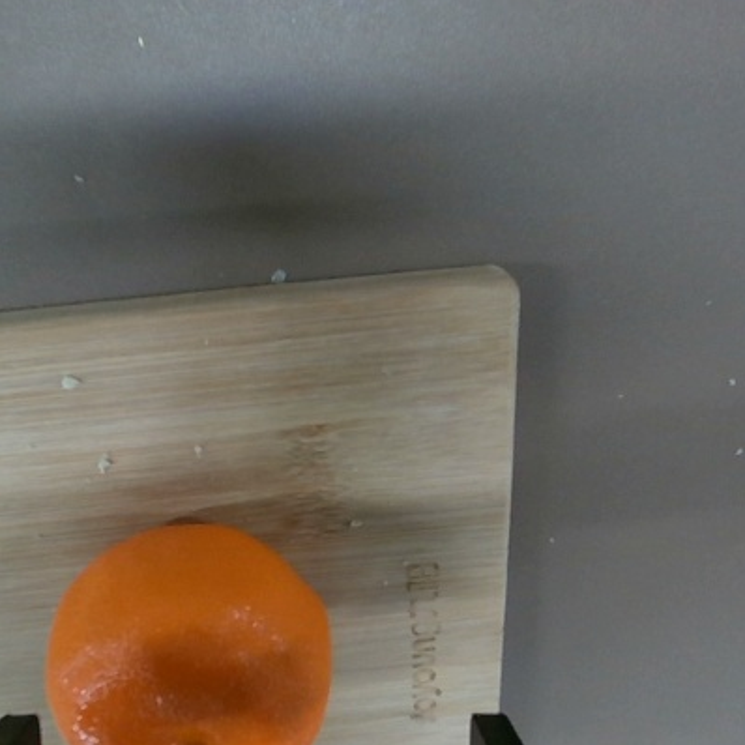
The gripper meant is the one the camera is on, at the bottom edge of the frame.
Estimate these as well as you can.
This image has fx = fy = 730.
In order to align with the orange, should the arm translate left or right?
Should be left.
